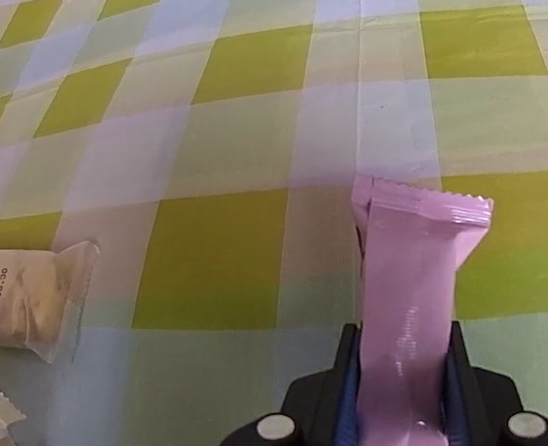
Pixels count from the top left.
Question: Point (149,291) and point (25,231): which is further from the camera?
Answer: I'd go with point (25,231).

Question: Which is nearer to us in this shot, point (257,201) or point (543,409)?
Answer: The nearer one is point (543,409).

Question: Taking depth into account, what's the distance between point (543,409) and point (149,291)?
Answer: They're about 0.139 m apart.

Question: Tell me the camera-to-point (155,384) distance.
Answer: Somewhere near 0.150 m.

